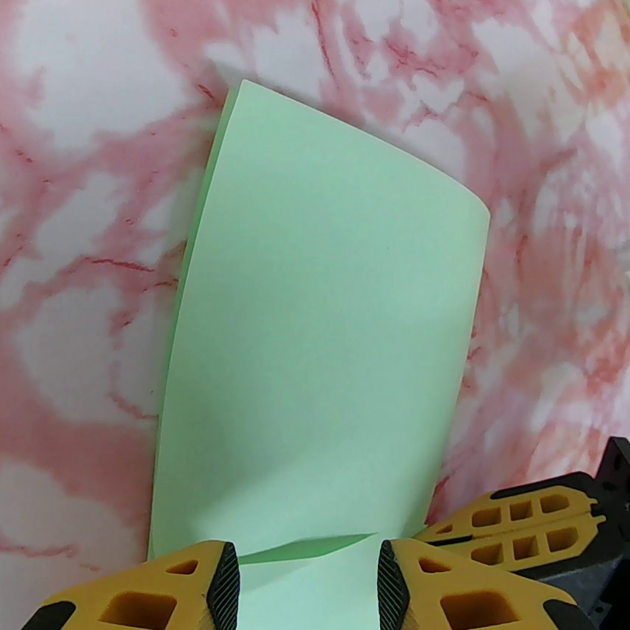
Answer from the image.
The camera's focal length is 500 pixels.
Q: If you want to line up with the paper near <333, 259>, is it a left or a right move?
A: right
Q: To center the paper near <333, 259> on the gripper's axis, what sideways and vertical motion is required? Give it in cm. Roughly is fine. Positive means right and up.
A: [1, 4]
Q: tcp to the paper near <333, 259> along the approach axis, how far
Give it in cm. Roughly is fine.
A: 5
